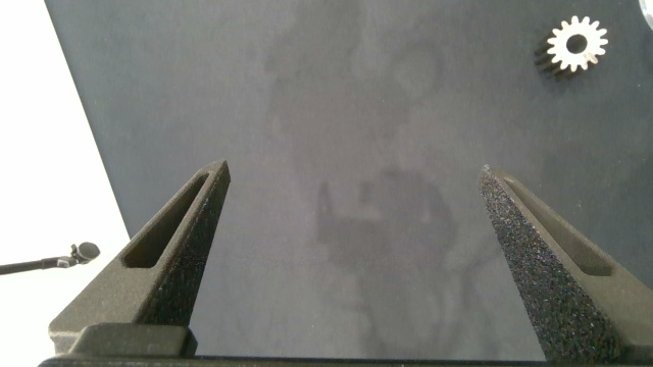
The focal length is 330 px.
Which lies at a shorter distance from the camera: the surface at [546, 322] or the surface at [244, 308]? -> the surface at [546, 322]
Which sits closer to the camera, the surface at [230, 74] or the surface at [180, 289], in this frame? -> the surface at [180, 289]
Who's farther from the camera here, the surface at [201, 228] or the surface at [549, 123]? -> the surface at [549, 123]
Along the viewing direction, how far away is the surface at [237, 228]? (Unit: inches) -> around 13.7 in
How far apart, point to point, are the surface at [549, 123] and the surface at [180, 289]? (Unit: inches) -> around 12.6 in
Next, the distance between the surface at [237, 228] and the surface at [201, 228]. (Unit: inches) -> around 10.3 in
